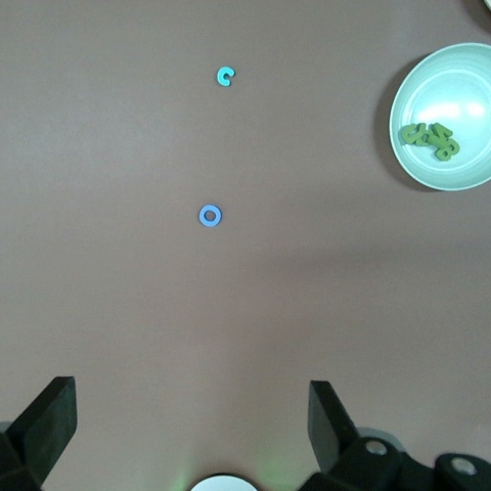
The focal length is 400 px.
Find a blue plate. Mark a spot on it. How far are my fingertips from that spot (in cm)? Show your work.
Where the fingertips would meet: pixel (193, 399), depth: about 16.4 cm
Blue plate: pixel (467, 87), depth: about 56.2 cm
Ahead = object depth - fingertip depth = 56.2 - 16.4 = 39.8 cm
Right of the fingertips: about 36.8 cm
Down from the fingertips: about -29.5 cm
Straight-line distance = sqrt(ahead^2 + right^2 + down^2) = sqrt(39.8^2 + 36.8^2 + (-29.5)^2) = 61.7 cm
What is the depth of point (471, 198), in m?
0.60
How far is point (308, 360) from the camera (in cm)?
66.6
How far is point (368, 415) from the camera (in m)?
0.69
